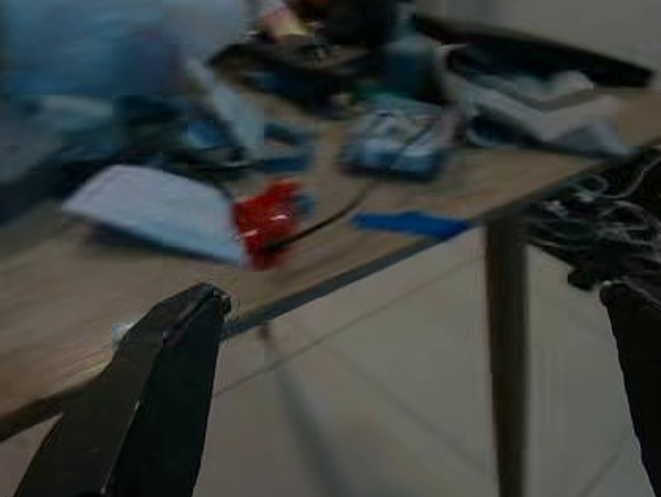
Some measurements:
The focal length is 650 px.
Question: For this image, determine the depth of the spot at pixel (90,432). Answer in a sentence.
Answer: The range from the camera to the spot at pixel (90,432) is 0.074 m.

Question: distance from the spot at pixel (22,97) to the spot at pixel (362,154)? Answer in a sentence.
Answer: The direct distance between the spot at pixel (22,97) and the spot at pixel (362,154) works out to 0.216 m.

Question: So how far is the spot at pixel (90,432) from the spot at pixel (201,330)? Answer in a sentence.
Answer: The distance from the spot at pixel (90,432) to the spot at pixel (201,330) is 0.029 m.

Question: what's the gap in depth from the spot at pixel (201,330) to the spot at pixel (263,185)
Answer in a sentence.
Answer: Along the optical axis, the spot at pixel (263,185) lies beyond the spot at pixel (201,330) by 0.295 m.

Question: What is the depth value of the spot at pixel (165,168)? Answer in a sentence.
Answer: The spot at pixel (165,168) lies at roughly 0.395 m from the camera.

